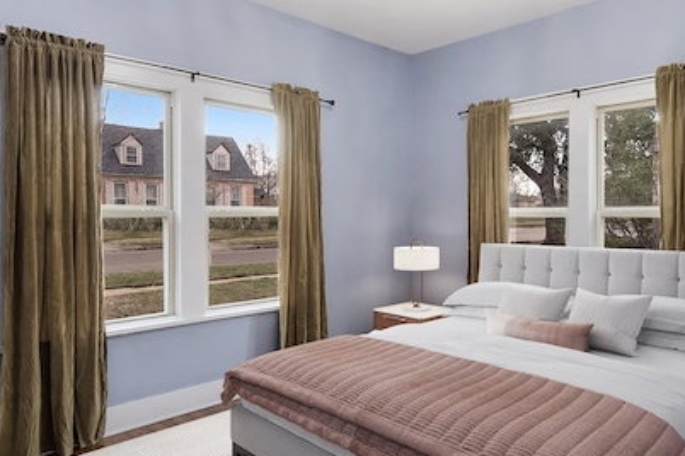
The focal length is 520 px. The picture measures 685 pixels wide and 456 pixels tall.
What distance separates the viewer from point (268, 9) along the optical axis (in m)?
4.22

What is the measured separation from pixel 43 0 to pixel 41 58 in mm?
384

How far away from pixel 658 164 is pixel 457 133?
5.98ft

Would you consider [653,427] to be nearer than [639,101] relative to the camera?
Yes

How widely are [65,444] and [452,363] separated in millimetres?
2277

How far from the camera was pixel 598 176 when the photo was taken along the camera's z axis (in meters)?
3.75

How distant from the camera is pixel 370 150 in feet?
16.0

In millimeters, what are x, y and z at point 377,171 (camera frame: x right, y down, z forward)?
(355, -539, 4922)

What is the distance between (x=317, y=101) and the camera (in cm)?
442

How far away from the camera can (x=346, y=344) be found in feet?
9.38

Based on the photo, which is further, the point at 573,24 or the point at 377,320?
the point at 377,320

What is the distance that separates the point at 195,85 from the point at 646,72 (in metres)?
3.18

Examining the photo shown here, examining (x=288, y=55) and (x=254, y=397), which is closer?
(x=254, y=397)

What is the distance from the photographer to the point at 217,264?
13.6 feet

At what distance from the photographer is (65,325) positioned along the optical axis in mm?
3220

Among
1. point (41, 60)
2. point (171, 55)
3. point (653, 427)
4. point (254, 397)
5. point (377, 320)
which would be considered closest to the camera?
point (653, 427)

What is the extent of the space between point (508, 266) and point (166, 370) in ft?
8.53

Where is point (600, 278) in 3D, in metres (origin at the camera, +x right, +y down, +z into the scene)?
(1.79, 0.35, 3.35)

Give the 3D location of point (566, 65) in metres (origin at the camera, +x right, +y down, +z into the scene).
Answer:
(1.76, -1.28, 3.86)

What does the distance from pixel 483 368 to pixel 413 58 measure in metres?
3.68

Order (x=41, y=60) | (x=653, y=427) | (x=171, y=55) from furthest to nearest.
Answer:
(x=171, y=55)
(x=41, y=60)
(x=653, y=427)

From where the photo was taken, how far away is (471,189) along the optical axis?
14.6 feet

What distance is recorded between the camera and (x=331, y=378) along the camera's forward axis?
2311 mm
